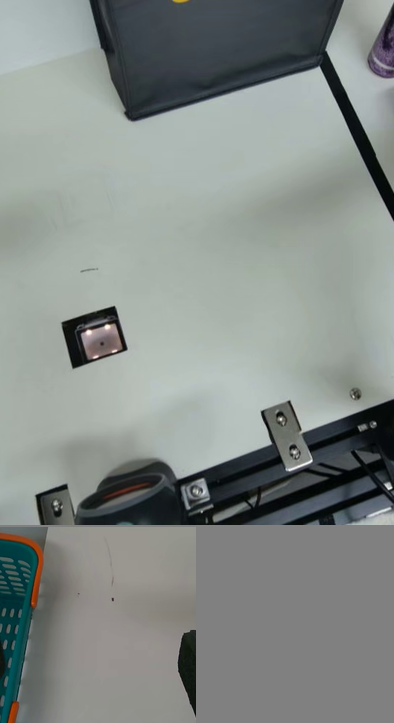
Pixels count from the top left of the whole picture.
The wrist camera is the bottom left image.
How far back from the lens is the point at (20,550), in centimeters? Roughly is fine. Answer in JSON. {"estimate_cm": 39}
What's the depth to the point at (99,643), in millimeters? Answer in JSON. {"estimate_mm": 382}
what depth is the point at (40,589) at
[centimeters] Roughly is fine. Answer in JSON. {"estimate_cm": 41}
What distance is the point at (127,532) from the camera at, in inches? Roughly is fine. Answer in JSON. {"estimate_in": 18}
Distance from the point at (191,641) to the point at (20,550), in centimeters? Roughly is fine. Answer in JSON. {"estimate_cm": 36}
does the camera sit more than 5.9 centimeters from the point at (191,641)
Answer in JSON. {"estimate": true}
